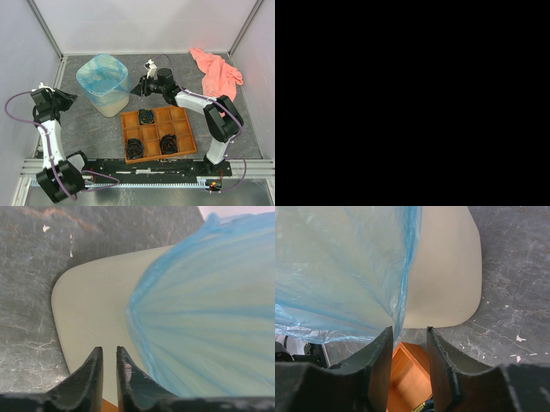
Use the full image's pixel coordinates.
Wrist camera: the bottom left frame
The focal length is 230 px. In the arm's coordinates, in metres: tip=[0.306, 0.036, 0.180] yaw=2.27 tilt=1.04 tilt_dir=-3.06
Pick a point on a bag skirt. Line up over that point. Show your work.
Bag skirt: at (230, 300)
Going straight down, the gripper lands at: (8, 328)
Offset right in the image ≈ 0.059 m
Offset up in the image ≈ 0.033 m
Image right, in the arm's axes = (cos(yaw), sin(yaw)) = (cos(2.27), sin(2.27)) = (-0.644, 0.765)
Image up, in the arm's axes = (-sin(yaw), cos(yaw)) = (-0.765, -0.644)
Move = offset right × image right + offset up × image up = 0.059 × (-0.644, 0.765) + 0.033 × (-0.765, -0.644) = (-0.063, 0.024) m
New position = tip + move = (0.306, 0.036) + (-0.063, 0.024) = (0.243, 0.060) m
Distance to move = √((-0.063)² + 0.024²) = 0.067 m
Lined up already (within 0.02 m)? 0.067 ≥ 0.02, so no
